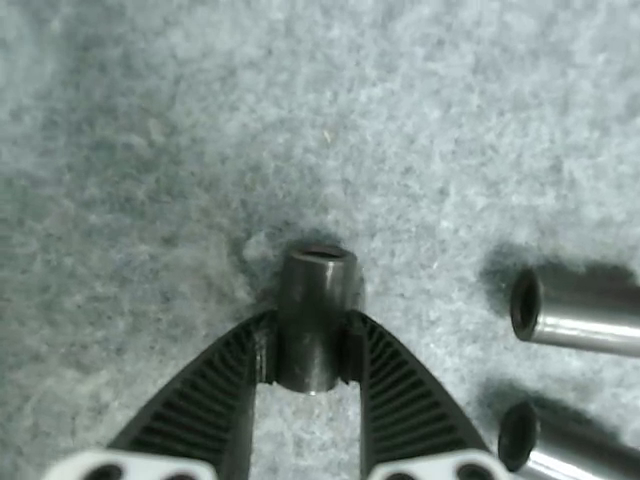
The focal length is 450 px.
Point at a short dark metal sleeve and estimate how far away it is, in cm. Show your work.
Location: (318, 274)
Edge pixels: (301, 391), (324, 246)
Apparent span = √((324 - 301)² + (391 - 246)²) = 147 px
True span ≈ 3.6 cm
Depth = focal length · true span / apparent span = 450 · 3.6 / 147 = 11.0 cm
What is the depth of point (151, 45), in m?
0.117
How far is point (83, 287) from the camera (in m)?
0.125
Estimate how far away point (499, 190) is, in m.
0.115
